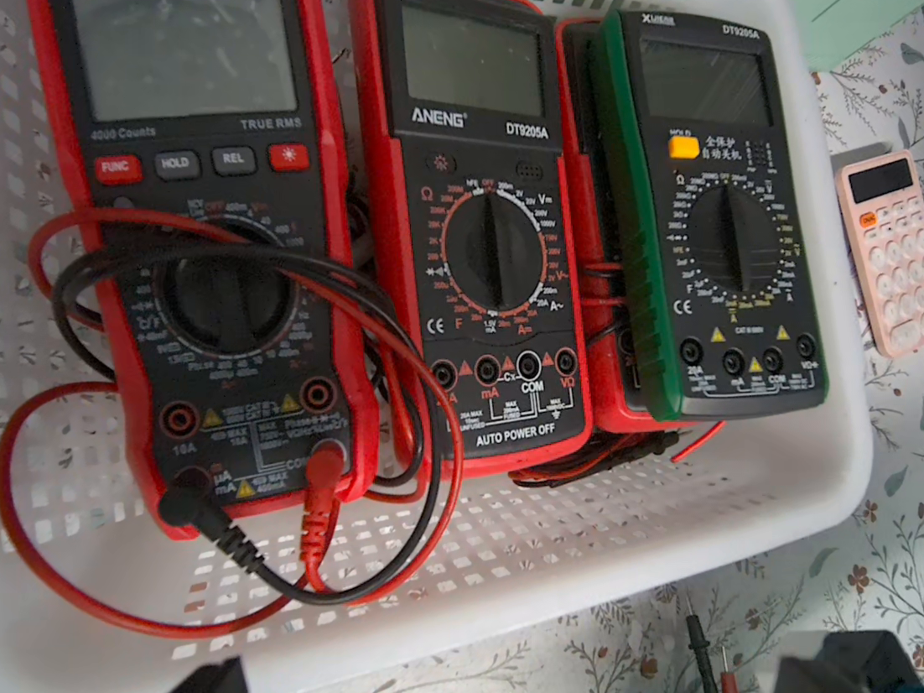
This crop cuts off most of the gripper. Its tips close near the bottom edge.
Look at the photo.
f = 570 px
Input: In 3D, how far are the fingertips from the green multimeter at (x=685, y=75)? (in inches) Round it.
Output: Around 10 inches.
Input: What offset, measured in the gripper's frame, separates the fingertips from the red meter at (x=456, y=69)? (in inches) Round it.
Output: Left 1 inch, up 3 inches, forward 7 inches.
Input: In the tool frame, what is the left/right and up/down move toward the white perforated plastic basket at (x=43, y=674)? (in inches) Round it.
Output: You'd move 5 inches left and 2 inches down.
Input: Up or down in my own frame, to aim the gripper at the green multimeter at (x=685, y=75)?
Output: Move up.
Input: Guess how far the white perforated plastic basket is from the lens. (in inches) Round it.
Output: Around 6 inches.
